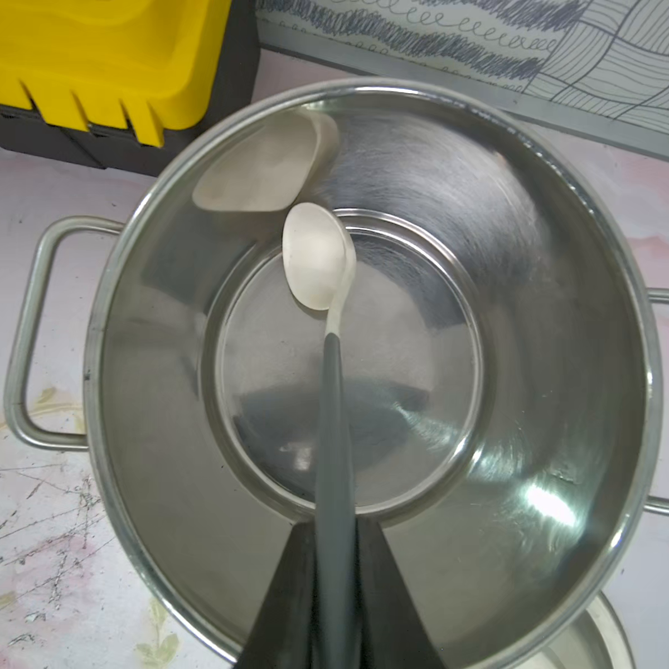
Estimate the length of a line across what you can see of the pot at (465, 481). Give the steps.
Real size ≈ 26.3 cm
Edges: (141, 575), (586, 188)
Apparent size = √((586 - 141)² + (575 - 188)²) = 590 px
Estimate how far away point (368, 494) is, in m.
0.325
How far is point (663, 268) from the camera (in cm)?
35.7
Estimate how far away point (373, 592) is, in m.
0.069
